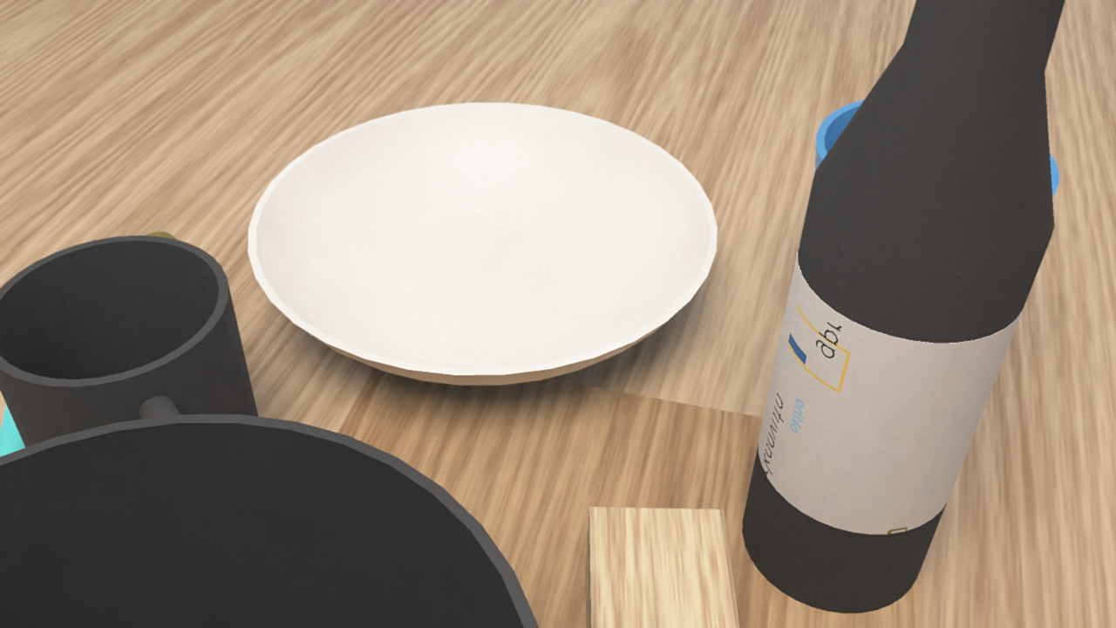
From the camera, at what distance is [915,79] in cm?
24.3

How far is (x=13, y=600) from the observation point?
10.87 inches

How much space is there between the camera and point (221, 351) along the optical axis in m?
0.33

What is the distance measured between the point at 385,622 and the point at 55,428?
0.371ft

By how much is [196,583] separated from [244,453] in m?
0.06

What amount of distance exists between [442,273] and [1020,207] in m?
0.27

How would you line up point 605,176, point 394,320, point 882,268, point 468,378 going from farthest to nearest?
point 605,176, point 394,320, point 468,378, point 882,268

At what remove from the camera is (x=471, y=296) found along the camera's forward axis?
0.45 metres

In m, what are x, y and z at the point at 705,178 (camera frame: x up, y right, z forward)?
(0.068, 0.074, 0.534)

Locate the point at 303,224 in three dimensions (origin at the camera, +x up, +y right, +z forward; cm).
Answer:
(3.8, -10.8, 45.5)

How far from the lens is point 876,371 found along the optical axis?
0.901 feet

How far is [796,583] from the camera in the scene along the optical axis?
1.107ft

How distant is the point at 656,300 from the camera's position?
1.401 feet

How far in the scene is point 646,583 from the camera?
0.30 m

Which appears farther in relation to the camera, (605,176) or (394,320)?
(605,176)

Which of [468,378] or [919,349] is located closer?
[919,349]

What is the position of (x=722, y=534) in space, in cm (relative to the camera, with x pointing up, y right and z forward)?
(-6.5, 4.9, 31.7)

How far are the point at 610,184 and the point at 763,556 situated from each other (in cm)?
20.4

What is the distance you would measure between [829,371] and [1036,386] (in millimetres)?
182

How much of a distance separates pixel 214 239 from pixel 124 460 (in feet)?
0.76

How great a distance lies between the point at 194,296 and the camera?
0.36 meters

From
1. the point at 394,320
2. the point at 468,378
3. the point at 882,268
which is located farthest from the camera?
the point at 394,320
